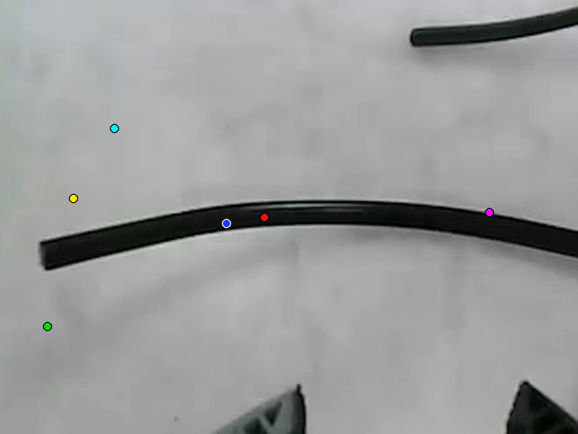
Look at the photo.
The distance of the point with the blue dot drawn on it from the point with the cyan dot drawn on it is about 36 mm.
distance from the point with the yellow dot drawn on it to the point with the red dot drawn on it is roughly 46 mm
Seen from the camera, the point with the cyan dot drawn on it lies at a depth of 190 mm.
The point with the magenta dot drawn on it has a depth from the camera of 162 mm.
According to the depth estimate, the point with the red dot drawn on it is 174 mm from the camera.
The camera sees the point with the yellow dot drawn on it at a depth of 189 mm.
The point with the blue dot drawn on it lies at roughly 177 mm from the camera.
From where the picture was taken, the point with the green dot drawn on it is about 184 mm away.
